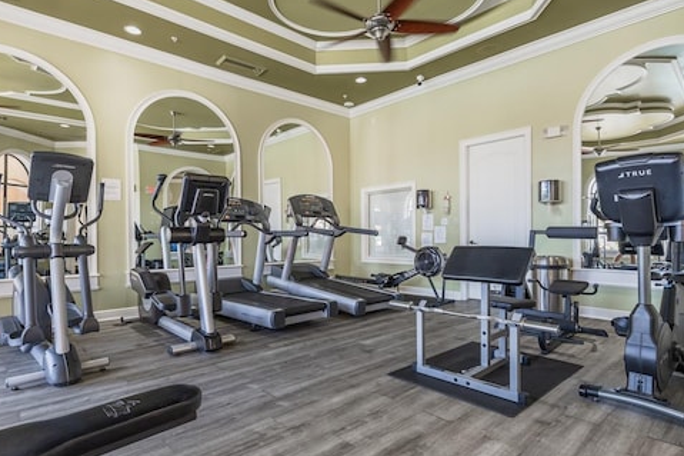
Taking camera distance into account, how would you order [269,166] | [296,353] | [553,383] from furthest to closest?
[269,166], [296,353], [553,383]

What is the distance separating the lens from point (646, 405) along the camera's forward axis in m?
2.23

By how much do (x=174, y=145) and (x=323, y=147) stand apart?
279cm

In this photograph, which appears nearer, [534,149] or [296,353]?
[296,353]

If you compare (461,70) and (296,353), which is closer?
(296,353)

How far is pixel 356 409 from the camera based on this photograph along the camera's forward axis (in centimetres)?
235

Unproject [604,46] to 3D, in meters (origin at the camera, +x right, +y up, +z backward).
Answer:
(3.28, 2.25, -4.87)

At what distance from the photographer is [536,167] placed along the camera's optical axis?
539 cm

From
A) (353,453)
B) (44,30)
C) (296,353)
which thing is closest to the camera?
(353,453)

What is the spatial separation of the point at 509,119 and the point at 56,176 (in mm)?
5525

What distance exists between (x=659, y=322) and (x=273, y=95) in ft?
20.4

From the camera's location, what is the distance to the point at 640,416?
221 cm

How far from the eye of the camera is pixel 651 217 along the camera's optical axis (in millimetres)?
2234

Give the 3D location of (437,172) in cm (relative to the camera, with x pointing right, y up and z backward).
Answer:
(165, 94, -665)

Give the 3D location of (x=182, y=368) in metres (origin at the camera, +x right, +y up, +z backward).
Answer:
(-1.32, -1.16, -3.15)

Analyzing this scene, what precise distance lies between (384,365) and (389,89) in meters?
5.35

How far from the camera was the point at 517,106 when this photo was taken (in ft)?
18.5

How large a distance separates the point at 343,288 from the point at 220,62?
382cm

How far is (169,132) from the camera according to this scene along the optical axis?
621 centimetres

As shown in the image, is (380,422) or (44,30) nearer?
(380,422)

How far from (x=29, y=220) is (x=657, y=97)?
22.5 feet

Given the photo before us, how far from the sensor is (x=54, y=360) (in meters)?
2.79

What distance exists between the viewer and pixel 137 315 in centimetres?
512
